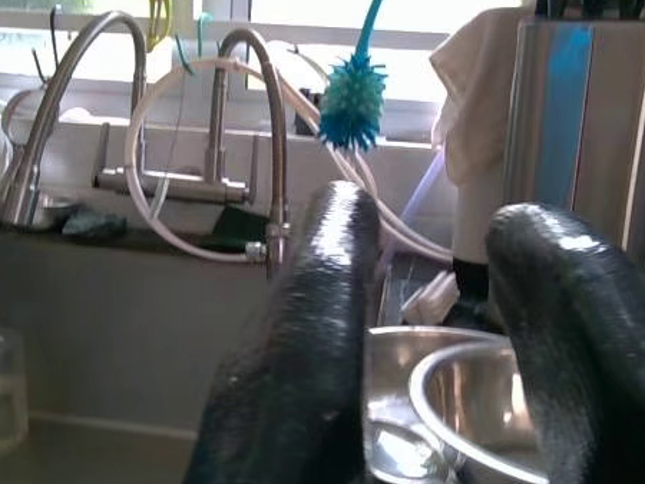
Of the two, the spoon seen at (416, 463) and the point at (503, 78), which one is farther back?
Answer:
point at (503, 78)
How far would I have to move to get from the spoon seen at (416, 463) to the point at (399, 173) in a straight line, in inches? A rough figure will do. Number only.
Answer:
17
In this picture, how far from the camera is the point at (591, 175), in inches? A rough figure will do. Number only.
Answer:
15
